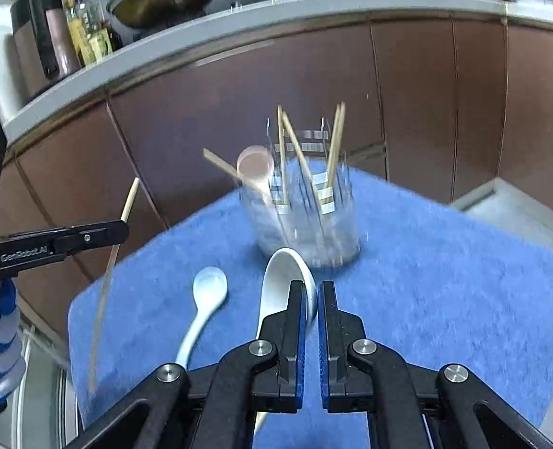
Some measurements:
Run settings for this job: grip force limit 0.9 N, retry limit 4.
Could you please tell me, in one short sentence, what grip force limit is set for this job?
The grip force limit is 0.9 N.
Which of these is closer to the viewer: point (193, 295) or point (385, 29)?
Point (193, 295)
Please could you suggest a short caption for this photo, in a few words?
Robot grippers sorting kitchen utensils
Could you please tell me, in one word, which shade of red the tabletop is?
Blue
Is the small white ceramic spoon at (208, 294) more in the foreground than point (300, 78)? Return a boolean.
True
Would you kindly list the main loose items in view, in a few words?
White spoons, clear holder, wooden sticks
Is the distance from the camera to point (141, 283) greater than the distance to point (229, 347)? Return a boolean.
True
